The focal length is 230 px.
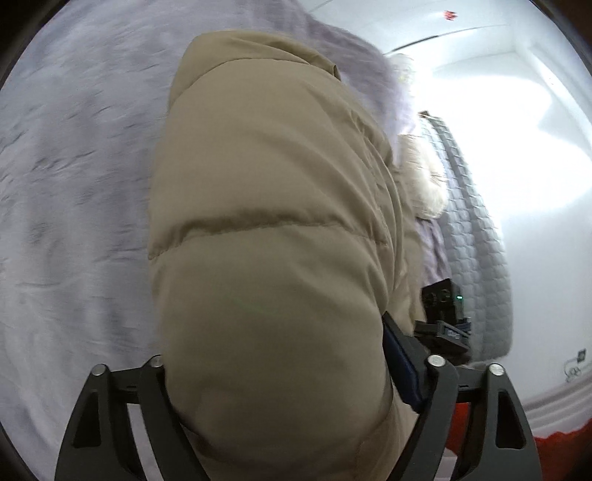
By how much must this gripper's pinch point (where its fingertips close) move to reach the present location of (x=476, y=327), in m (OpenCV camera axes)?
(0.923, 0.344, 0.729)

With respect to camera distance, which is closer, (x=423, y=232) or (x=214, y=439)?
(x=214, y=439)

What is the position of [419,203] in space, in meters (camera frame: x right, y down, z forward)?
(0.462, -0.188, 0.758)

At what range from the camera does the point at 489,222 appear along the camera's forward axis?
90.6cm

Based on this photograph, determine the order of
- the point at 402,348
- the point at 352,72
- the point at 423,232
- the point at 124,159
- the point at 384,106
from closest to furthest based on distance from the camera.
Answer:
the point at 402,348, the point at 124,159, the point at 352,72, the point at 384,106, the point at 423,232

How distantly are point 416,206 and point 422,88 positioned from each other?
58.27 inches

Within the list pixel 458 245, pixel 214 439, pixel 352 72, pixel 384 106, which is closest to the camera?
pixel 214 439

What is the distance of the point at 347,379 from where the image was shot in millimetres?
57

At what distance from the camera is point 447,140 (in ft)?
3.605

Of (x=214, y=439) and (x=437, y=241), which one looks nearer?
(x=214, y=439)

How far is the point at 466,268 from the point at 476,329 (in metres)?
0.329

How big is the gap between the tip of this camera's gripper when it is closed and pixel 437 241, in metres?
0.896

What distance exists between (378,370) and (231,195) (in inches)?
2.87

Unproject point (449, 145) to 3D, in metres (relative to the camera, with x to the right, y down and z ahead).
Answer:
(0.961, -0.676, 1.089)

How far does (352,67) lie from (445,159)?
0.951 meters

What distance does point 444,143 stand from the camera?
1.106 m

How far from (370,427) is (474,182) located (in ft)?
4.728

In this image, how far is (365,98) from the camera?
0.536 metres

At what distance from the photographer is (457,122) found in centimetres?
116.0

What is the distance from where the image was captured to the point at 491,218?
906 millimetres

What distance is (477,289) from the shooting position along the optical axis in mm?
897

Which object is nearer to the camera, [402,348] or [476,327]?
[402,348]

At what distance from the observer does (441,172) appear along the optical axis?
0.824 metres

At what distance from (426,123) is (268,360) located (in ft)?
5.571

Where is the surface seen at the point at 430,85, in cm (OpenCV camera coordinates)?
(113.7, -143.2, 130.2)

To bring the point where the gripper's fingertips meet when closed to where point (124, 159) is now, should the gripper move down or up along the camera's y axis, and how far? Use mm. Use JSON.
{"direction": "up", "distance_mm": 117}

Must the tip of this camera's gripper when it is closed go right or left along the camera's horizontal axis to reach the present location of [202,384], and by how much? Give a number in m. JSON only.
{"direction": "left", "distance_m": 0.026}
